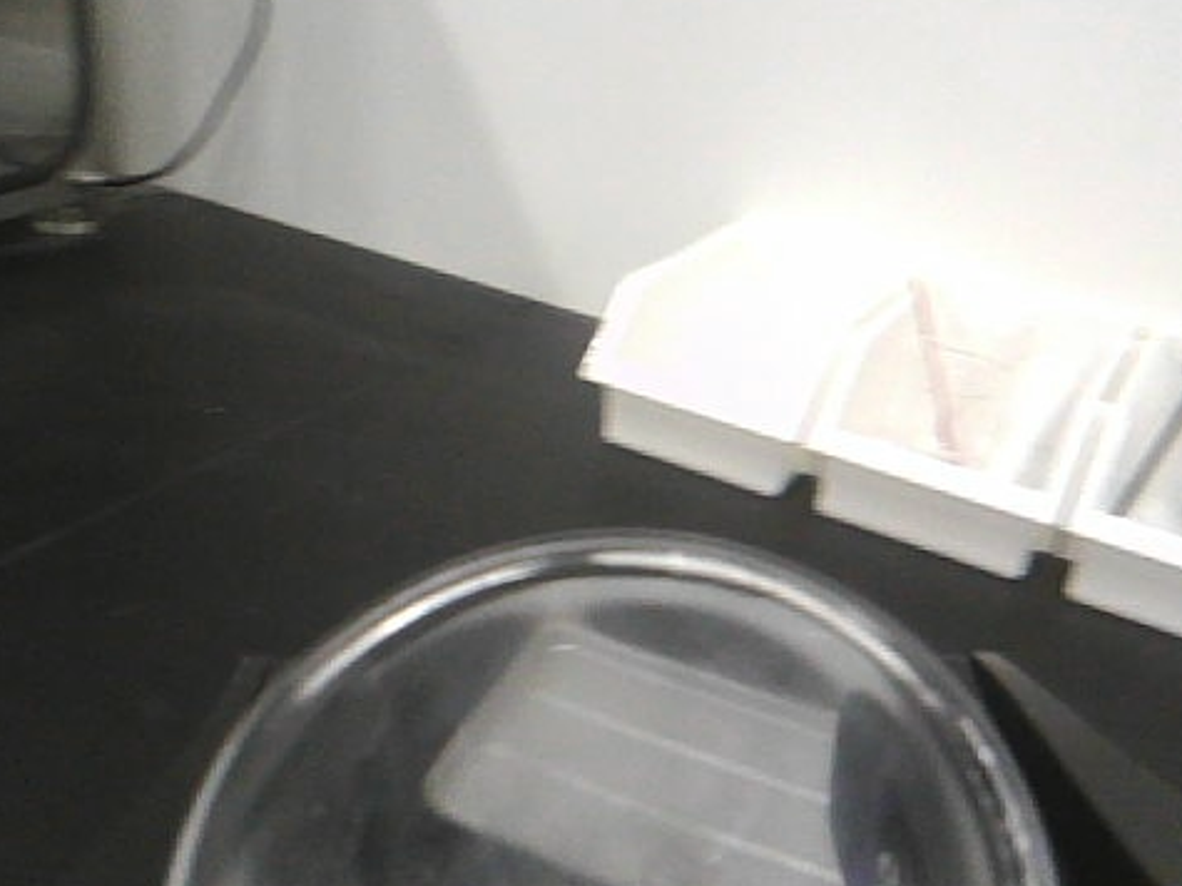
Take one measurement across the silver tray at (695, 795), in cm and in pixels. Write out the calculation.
Physical size ≈ 6.4 cm
Edge pixels: (197, 795), (1028, 795)
Apparent size = 1028 - 197 = 831 px
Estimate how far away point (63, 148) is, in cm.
106.5
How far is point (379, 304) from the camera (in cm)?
104.8
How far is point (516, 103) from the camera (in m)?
1.046
